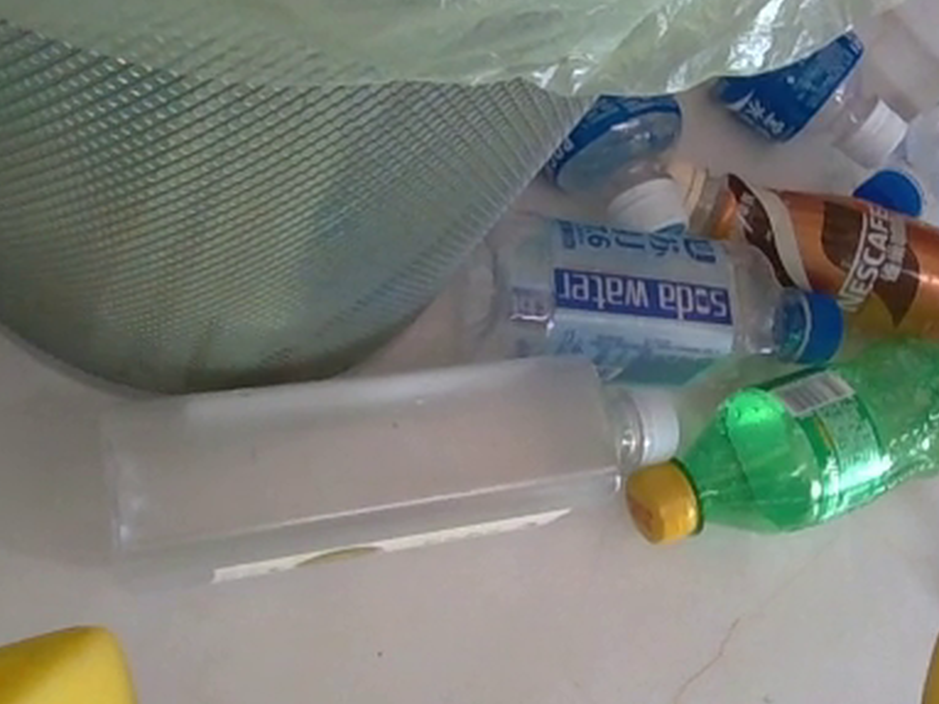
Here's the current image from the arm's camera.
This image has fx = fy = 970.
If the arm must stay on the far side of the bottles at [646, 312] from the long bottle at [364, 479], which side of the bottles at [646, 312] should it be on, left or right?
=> right
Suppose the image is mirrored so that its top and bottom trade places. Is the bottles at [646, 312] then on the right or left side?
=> right
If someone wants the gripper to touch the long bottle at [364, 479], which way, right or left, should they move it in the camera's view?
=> left
